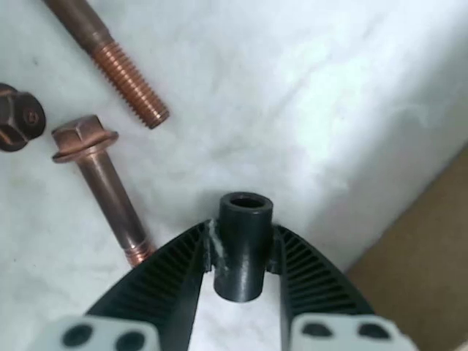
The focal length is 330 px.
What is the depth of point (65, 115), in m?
0.124
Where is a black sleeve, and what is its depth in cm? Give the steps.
Pixel: (243, 248)
Opposite edges: (243, 192), (243, 302)
Apparent size = 302 − 192 = 110 px
Actual size ≈ 4.2 cm
Distance = focal length × actual size / apparent size = 330 × 4.2 / 110 = 12.6 cm
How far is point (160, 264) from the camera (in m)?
0.104
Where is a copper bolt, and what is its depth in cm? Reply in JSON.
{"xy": [102, 179], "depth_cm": 12.3}
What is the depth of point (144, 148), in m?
0.128
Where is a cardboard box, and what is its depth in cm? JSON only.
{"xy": [428, 248], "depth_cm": 11.6}
